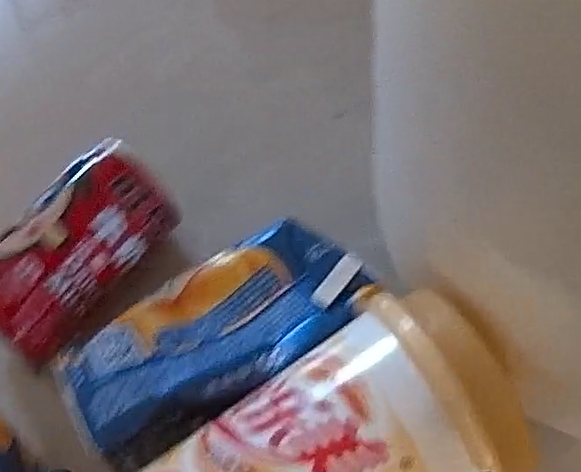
**Question:** Which object has the greater depth, the surface at (51, 226) or the surface at (254, 80)?
**Answer:** The surface at (254, 80).

**Question:** How far is the surface at (297, 142) to the surface at (51, 226) in mm? A rough figure will do.
**Answer:** 136 millimetres.

**Question:** If I drew a straight line from the surface at (139, 279) to the surface at (254, 80), how long would it be in mm? A rough figure will do.
**Answer:** 137 millimetres.

**Question:** Now determine: the surface at (220, 191) or the surface at (15, 317), which is farther from the camera?
**Answer:** The surface at (220, 191).

**Question:** what is distance of the surface at (297, 142) to the camera
Answer in mm. A rough figure will do.
**Answer:** 336 millimetres.

**Question:** What is the depth value of the surface at (71, 150) in mm? A rough figure will do.
**Answer:** 344 millimetres.

**Question:** How far are the surface at (71, 150) and the surface at (15, 317) from each other in mm? A rough figure will do.
**Answer:** 131 millimetres.

**Question:** What's the distance from my viewpoint to the surface at (139, 279) in mm? A rough figure will do.
**Answer:** 284 millimetres.

